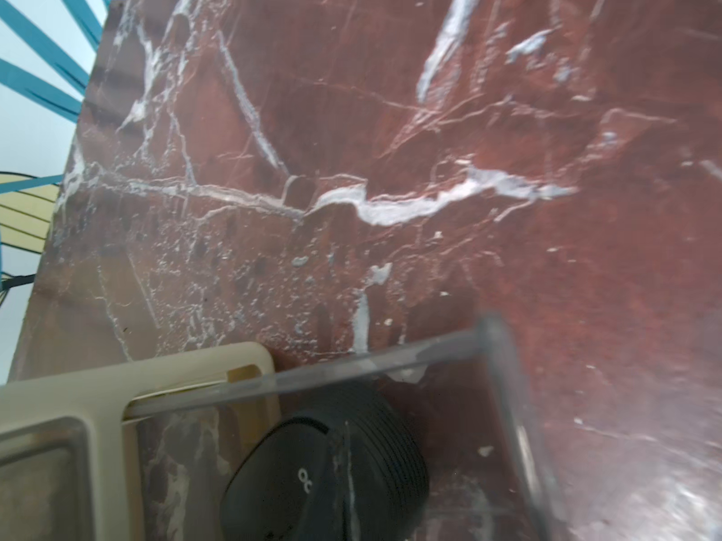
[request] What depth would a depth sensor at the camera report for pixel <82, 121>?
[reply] 10.6 inches
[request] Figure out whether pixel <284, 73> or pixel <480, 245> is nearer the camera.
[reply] Pixel <480, 245>
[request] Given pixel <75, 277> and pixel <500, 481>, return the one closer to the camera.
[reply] Pixel <500, 481>
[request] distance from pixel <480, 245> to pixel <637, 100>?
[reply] 2.7 inches
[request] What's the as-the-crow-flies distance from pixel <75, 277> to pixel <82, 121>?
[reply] 5.5 inches
